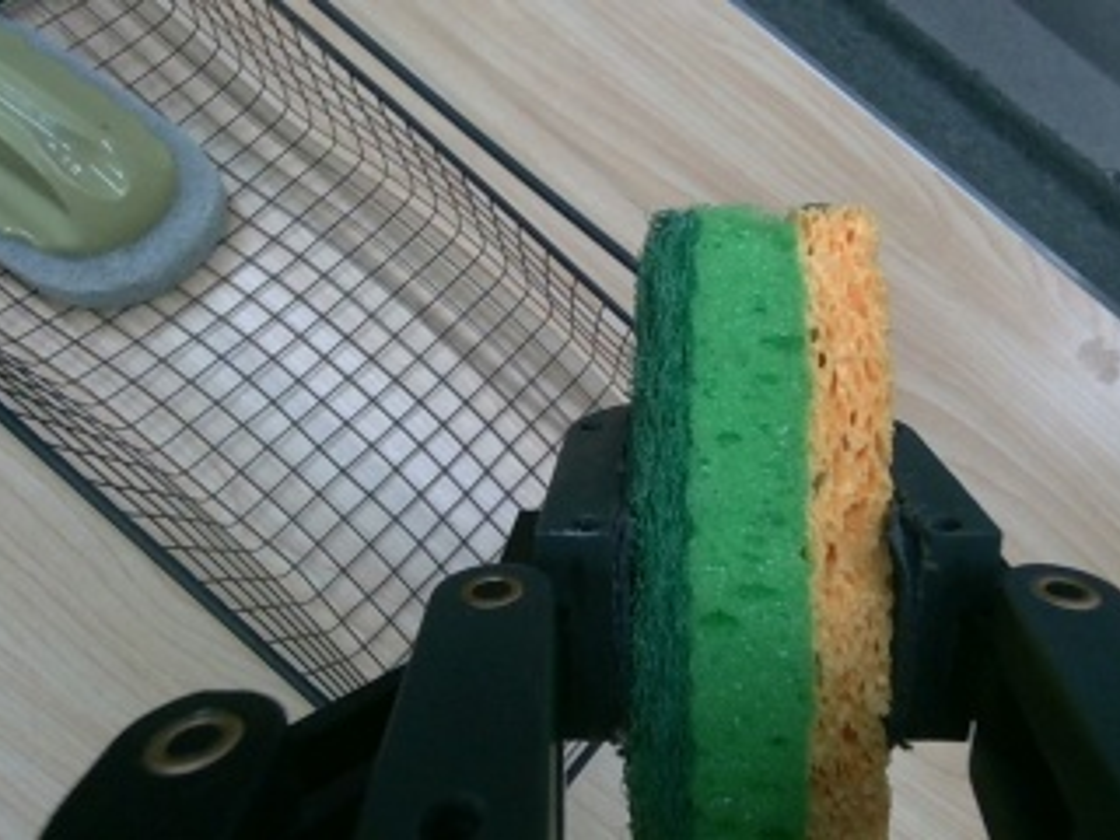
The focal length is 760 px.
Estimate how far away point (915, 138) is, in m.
1.214
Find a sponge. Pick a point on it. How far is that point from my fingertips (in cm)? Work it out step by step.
Where the fingertips would meet: pixel (731, 463), depth ≈ 11.2 cm
Sponge: pixel (761, 418), depth ≈ 7.4 cm
Ahead = object depth - fingertip depth = 7.4 - 11.2 = -3.8 cm
Right of the fingertips ≈ 0.0 cm
Down from the fingertips ≈ -0.7 cm
Distance = sqrt(ahead^2 + right^2 + down^2) = sqrt((-3.8)^2 + 0.0^2 + (-0.7)^2) = 3.9 cm
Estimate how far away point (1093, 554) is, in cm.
35.5
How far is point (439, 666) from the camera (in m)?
0.061
